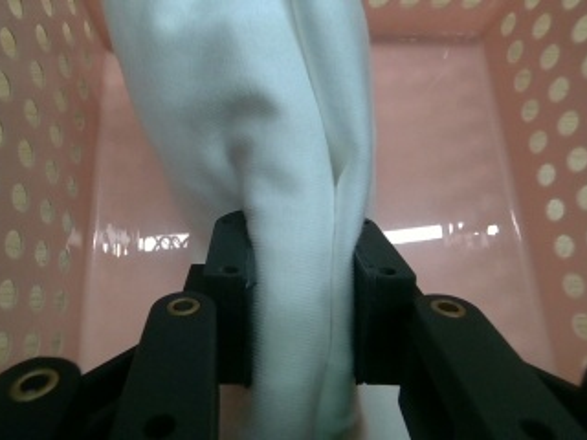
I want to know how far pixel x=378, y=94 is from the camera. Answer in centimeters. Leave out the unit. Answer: 20.3
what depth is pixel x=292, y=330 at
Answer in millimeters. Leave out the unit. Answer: 76
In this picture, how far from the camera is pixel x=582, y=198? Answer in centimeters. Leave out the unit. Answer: 15.7
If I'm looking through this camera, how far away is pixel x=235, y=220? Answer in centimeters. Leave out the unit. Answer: 9.5
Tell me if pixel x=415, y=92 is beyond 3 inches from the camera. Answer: Yep
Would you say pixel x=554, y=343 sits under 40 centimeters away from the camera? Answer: Yep
